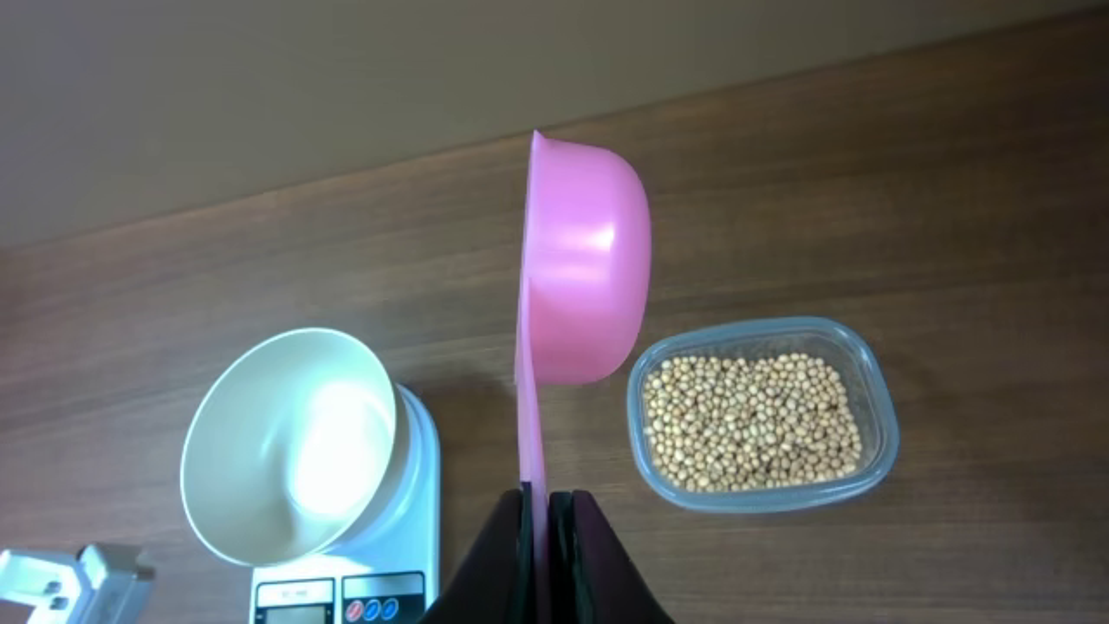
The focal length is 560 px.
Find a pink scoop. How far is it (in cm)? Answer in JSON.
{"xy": [579, 233], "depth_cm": 12.1}
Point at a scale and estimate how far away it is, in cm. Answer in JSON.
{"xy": [364, 583], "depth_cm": 41.7}
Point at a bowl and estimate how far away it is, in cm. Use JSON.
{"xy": [799, 335], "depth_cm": 38.0}
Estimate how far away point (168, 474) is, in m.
0.522
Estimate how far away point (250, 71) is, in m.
0.515
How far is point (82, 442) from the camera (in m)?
0.560
